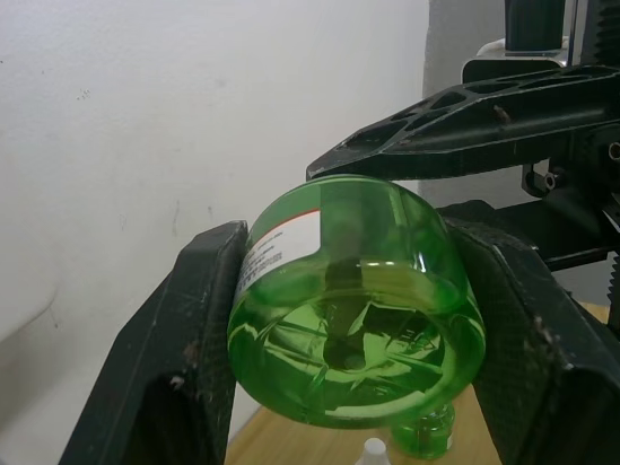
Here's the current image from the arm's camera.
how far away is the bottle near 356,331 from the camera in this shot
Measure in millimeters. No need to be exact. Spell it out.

Seventy-two millimetres

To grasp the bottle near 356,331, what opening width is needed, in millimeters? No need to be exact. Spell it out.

Thirty-eight millimetres

